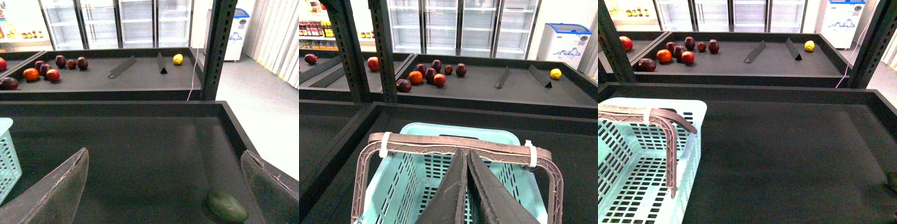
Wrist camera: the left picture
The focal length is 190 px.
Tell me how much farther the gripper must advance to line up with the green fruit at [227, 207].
18.9 centimetres

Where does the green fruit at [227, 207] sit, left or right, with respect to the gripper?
right

